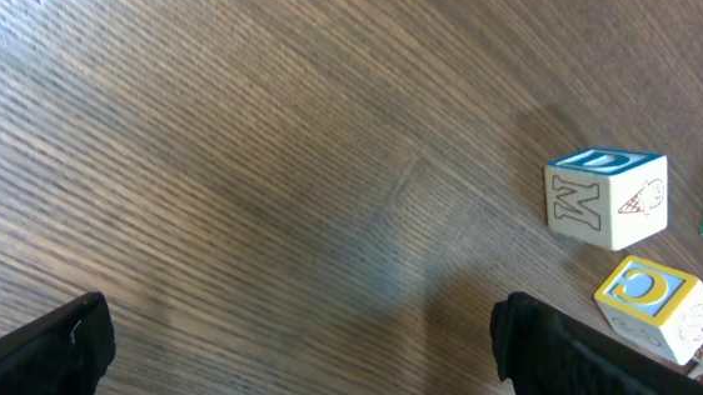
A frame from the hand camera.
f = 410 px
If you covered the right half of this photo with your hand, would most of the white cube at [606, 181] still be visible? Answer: no
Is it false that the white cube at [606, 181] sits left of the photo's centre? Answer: yes
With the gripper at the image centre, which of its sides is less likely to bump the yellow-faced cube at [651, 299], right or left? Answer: left
